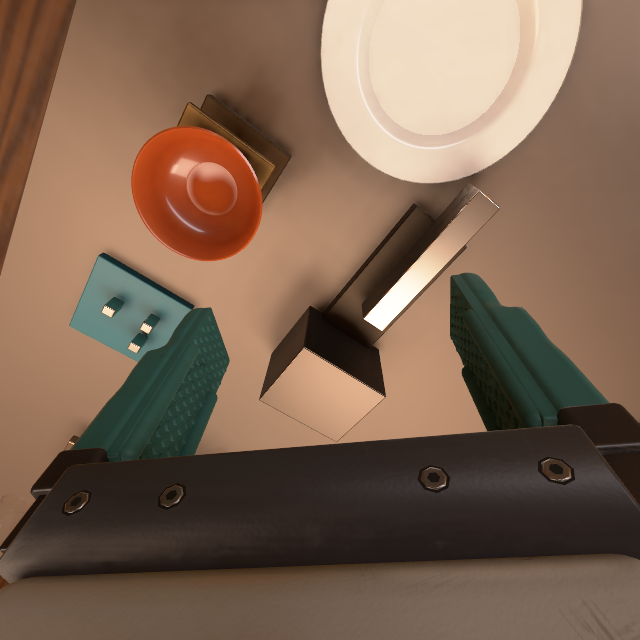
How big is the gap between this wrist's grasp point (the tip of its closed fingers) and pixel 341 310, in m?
0.327

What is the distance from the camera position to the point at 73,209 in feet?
1.468

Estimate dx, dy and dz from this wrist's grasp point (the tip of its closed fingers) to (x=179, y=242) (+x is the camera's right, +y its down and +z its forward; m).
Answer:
(-0.134, -0.072, 0.189)

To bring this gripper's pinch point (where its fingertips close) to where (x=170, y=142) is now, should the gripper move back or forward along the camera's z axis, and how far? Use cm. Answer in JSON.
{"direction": "forward", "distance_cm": 15.4}

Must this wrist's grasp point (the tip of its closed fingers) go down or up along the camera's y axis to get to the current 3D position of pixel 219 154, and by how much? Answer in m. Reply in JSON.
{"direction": "up", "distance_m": 0.146}

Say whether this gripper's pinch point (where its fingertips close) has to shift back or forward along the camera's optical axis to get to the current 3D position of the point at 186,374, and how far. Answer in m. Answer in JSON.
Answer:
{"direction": "back", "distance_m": 0.032}

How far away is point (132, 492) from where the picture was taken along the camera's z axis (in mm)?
65

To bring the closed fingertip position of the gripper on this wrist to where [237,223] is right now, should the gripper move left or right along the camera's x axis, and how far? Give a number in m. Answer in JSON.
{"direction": "left", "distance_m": 0.084}

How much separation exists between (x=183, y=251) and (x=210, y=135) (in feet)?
0.337

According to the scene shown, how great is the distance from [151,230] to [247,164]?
4.17 inches

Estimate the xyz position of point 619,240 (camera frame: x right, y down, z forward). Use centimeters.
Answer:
(35.2, -9.3, 43.6)

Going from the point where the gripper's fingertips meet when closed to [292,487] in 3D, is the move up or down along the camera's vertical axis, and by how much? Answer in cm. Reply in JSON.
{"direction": "down", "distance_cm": 2.7}

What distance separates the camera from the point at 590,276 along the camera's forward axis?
459mm

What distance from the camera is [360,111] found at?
1.208 ft

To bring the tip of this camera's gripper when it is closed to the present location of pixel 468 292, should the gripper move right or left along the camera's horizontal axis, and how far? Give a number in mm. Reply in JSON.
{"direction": "right", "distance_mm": 46}

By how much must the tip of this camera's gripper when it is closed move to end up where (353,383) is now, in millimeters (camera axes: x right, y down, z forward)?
(35, 74, 281)

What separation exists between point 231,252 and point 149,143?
0.342 ft

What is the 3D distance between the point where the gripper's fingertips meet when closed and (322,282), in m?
0.331

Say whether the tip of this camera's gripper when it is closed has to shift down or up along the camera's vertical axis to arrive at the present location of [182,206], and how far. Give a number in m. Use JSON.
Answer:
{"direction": "up", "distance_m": 0.108}

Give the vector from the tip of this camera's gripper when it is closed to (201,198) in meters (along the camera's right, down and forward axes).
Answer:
(-0.117, -0.116, 0.198)
